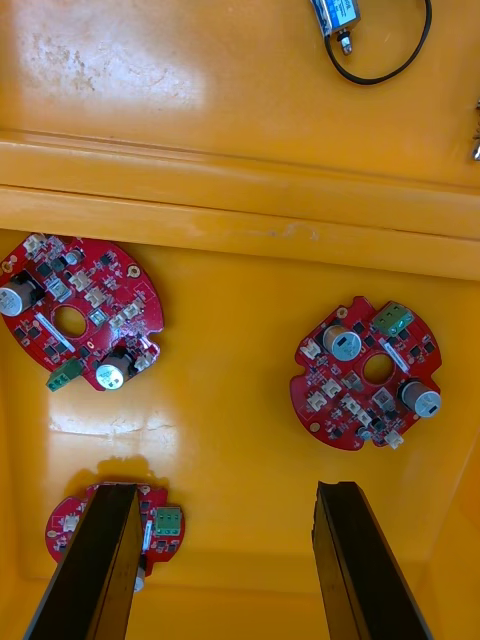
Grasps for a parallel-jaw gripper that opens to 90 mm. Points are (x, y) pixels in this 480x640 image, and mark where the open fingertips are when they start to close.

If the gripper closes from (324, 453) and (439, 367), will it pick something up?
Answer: Yes

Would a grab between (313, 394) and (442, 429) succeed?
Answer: No

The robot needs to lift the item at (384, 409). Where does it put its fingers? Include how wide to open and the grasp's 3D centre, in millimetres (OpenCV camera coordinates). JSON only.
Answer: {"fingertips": [[274, 387], [415, 309]], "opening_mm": 90, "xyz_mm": [64, 22, 223]}

